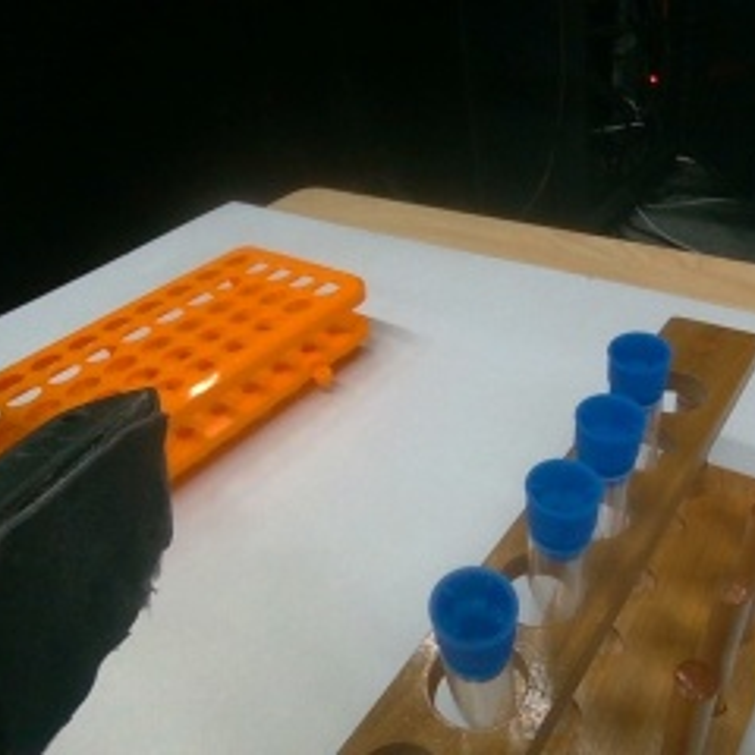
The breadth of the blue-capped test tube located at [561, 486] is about 1.3 centimetres.
